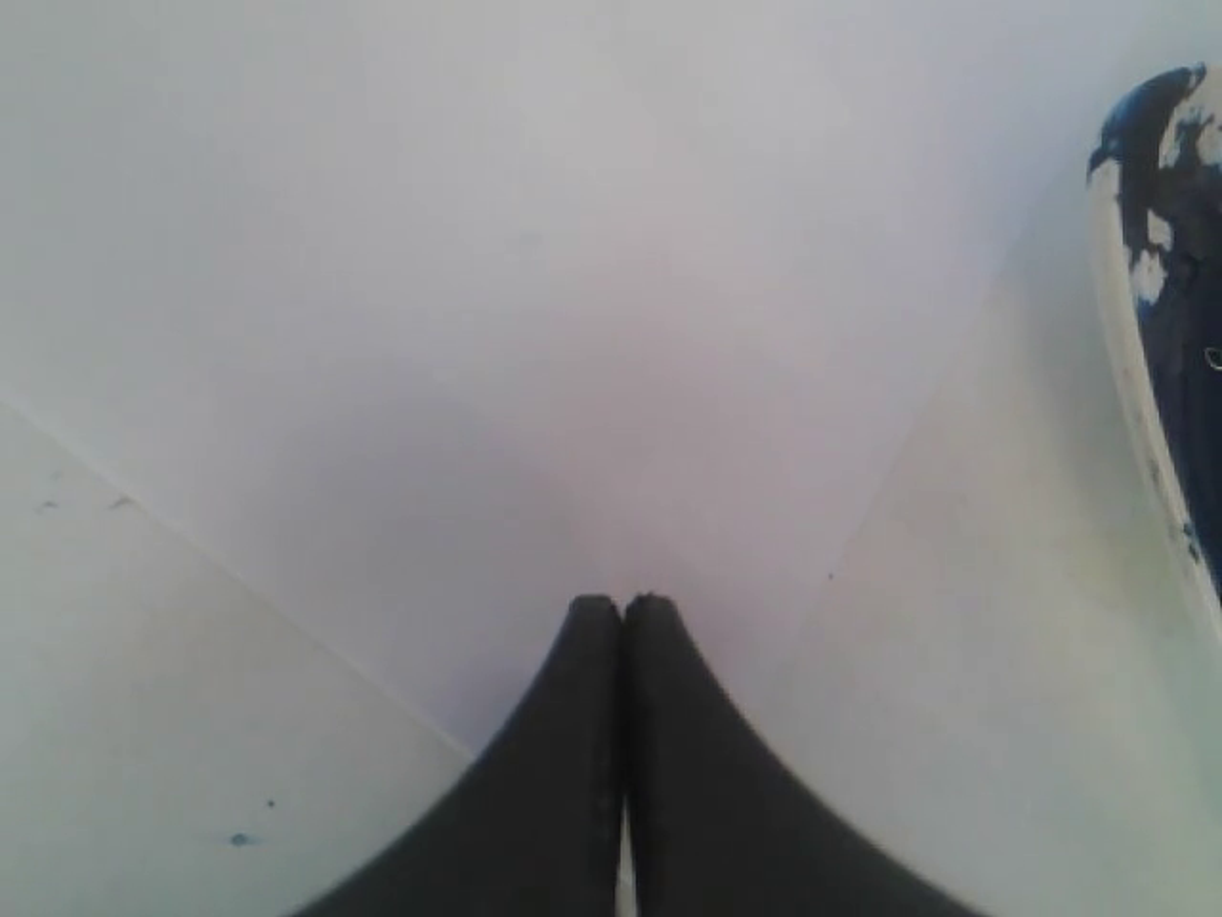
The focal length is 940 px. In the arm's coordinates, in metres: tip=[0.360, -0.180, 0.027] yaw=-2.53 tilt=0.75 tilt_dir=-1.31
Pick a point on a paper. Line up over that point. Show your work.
Paper: pixel (573, 287)
Spot straight below the gripper: (599, 671)
Gap right in the image ~ -0.005 m
Gap up in the image ~ 0.057 m
Image right, in the arm's axes = (cos(yaw), sin(yaw)) = (cos(-2.53), sin(-2.53)) = (-0.819, -0.574)
Image up, in the arm's axes = (-sin(yaw), cos(yaw)) = (0.574, -0.819)
Move = gap right * image right + gap up * image up = -0.005 * (-0.819, -0.574) + 0.057 * (0.574, -0.819) = (0.037, -0.044) m
New position = tip + move = (0.360, -0.180) + (0.037, -0.044) = (0.397, -0.224) m
Distance to move = sqrt(0.037**2 + (-0.044)**2) = 0.057 m
Lined up before moving (within 0.02 m)? 0.057 >= 0.02, so no
